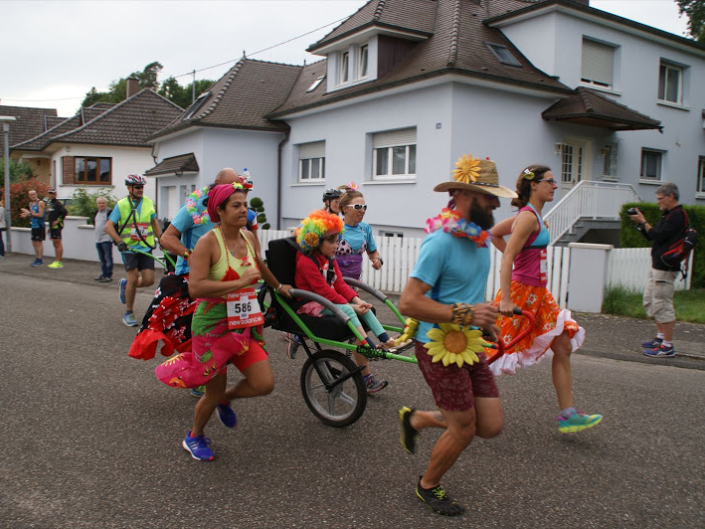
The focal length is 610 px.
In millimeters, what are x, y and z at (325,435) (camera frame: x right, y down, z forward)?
(-203, 1286, 4612)

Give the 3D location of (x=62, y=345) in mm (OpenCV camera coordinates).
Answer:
(-3466, 967, 7270)

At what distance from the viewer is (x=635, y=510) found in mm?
3458

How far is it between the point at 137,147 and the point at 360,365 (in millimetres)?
33840

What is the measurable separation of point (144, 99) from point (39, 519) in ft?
122

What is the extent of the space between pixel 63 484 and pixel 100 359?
3.17m

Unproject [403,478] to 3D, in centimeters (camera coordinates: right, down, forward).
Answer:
(32, 135, 385)

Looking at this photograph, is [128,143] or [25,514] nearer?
[25,514]

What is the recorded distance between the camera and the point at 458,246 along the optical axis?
129 inches

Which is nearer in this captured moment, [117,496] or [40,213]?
[117,496]

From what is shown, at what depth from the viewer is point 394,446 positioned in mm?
4350

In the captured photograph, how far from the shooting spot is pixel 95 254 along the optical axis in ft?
59.4

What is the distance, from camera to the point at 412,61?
710 inches

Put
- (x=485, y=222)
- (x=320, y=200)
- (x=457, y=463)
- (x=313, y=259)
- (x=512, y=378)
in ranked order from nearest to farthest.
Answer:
1. (x=485, y=222)
2. (x=457, y=463)
3. (x=313, y=259)
4. (x=512, y=378)
5. (x=320, y=200)

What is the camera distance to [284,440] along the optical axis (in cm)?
447

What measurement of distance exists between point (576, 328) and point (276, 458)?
7.95 ft

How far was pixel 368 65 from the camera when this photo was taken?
61.8 ft

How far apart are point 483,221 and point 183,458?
101 inches

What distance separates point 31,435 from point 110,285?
29.7 feet

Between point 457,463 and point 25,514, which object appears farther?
point 457,463

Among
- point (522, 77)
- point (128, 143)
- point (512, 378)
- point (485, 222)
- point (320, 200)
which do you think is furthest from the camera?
point (128, 143)

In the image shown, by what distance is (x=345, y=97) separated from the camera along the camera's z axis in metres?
18.3

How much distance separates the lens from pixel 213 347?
156 inches
